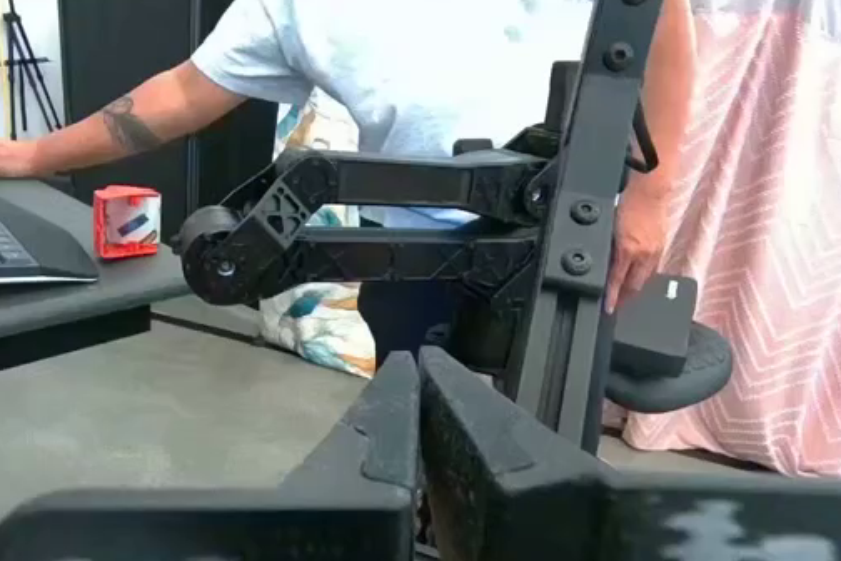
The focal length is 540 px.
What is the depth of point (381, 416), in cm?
7.6
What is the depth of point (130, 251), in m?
0.470
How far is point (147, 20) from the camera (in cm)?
180.9
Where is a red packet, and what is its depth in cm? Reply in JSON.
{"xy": [125, 204], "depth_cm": 45.6}
